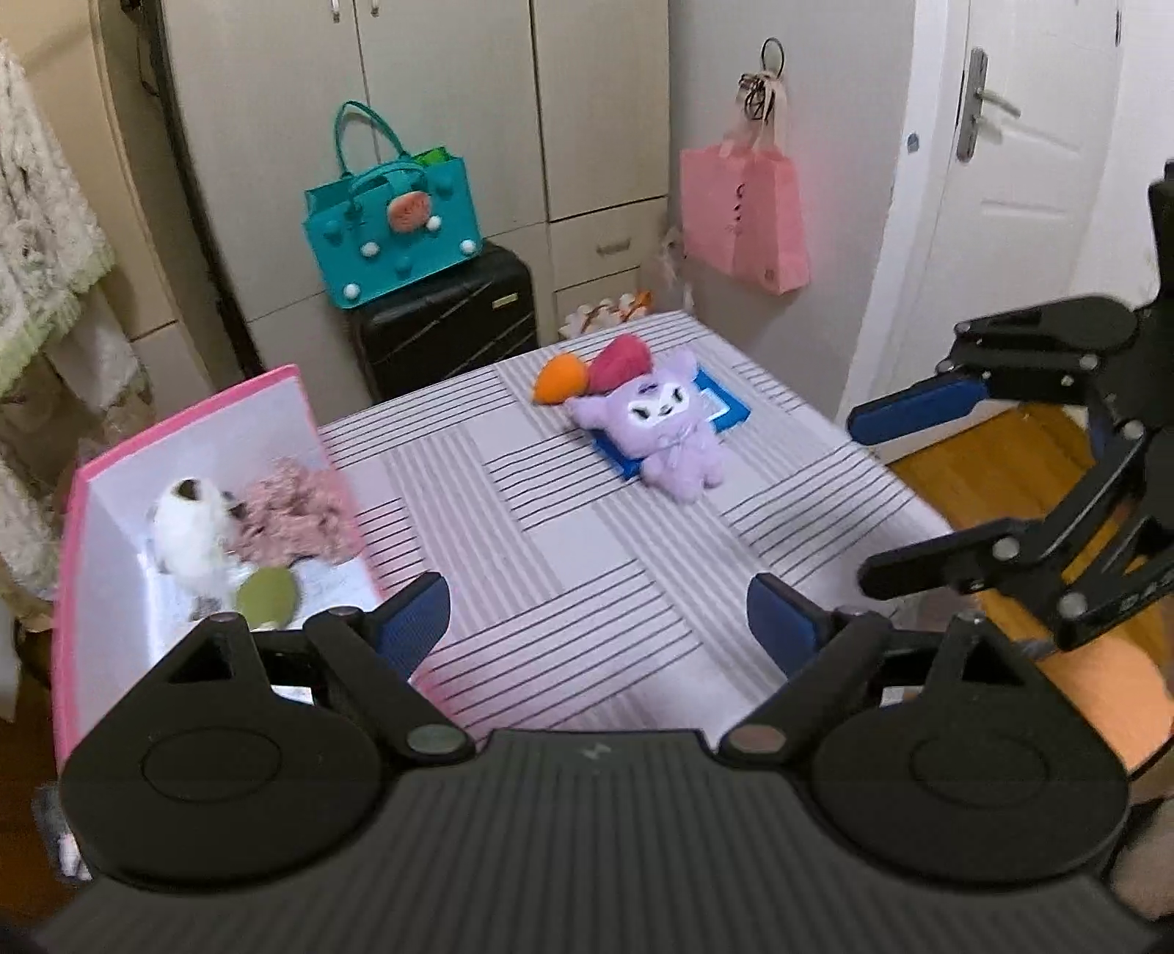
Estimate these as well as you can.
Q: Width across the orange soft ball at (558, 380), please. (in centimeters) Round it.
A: About 4 centimeters, judging by the image.
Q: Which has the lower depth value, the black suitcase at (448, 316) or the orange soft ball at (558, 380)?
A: Going with the orange soft ball.
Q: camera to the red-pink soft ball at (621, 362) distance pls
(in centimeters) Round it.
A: About 45 centimeters.
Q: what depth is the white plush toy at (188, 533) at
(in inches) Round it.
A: The depth is 12 inches.
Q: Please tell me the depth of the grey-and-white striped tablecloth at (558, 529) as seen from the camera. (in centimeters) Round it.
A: The grey-and-white striped tablecloth at (558, 529) sits about 38 centimeters away.
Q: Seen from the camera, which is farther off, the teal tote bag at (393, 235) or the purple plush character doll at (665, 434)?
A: The teal tote bag, by depth.
